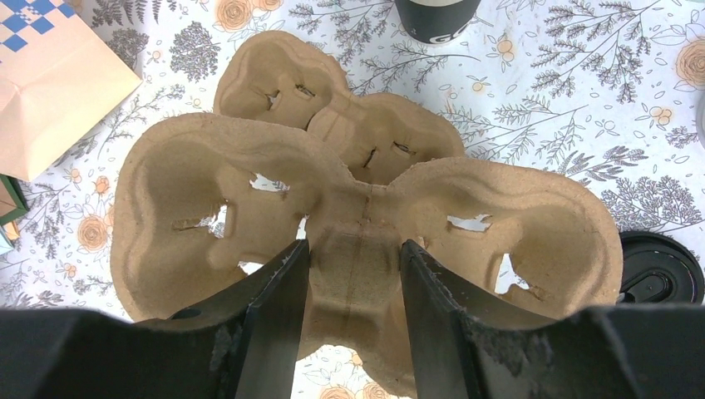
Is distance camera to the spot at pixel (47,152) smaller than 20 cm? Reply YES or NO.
NO.
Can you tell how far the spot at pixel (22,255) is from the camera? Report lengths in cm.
41.7
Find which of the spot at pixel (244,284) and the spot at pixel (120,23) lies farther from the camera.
spot at pixel (120,23)
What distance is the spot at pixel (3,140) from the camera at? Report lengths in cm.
31.2
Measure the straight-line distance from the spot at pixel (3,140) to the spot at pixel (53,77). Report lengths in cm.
7.1
